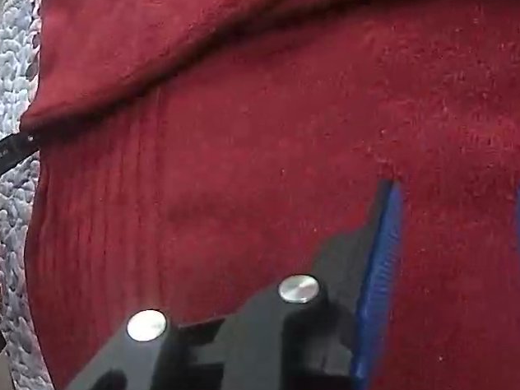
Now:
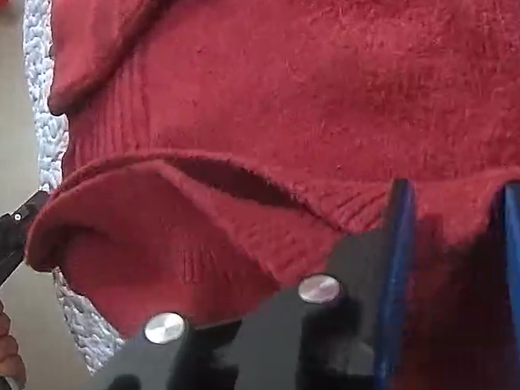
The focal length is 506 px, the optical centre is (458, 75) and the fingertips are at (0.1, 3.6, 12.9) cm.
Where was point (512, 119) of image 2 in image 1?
out of view
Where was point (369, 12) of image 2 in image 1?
[475, 108]
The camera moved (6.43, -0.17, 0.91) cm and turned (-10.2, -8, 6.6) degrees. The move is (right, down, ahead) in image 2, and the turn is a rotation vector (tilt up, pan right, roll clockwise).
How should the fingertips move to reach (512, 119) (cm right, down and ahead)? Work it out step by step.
Match in image 1: out of view, so can't triangulate
Estimated depth ≈ 14.5 cm
Right of the camera = (x - centre x) · depth / focal length = (512 - 458) · 14.5 / 506 = 1.5 cm
Down from the camera = (y - centre y) · depth / focal length = (119 - 75) · 14.5 / 506 = 1.3 cm
From the fingertips = (right, down, depth) - fingertips = (1.5, 1.3, 14.5) - (0.1, 3.6, 12.9) = (1.4, -2.3, 1.6) cm
Between the fingers? no
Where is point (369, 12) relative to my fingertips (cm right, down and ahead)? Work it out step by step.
Match in image 1: (475, 108)
Lens distortion: small
Corrected for the turn = (475, 108) rotated by (10.2, 8, -6.6) degrees = (545, 11)
Parallax in x = 545 - 369 = 176 px
Pixels from centre = 545 - 458 = 87 px
Depth = (focal length · move right - pixels from centre · move ahead) / parallax = (506 · 6.43 - 87 · 0.91) / 176 = (3253.58 - 79.17) / 176 = 3174.41 / 176 = 18.0 cm
Right of the camera = (x - centre x) · depth / focal length = (369 - 458) · 18.0 / 506 = -3.2 cm
Down from the camera = (y - centre y) · depth / focal length = (12 - 75) · 18.0 / 506 = -2.2 cm
From the fingertips = (right, down, depth) - fingertips = (-3.2, -2.2, 18.0) - (0.1, 3.6, 12.9) = (-3.3, -5.8, 5.1) cm
Between the fingers? no
